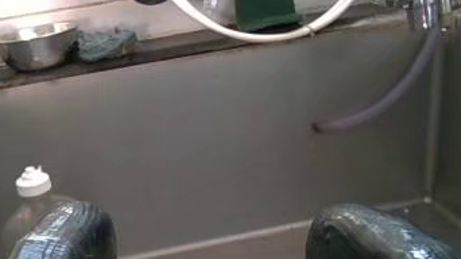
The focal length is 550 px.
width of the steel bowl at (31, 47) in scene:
7 cm.
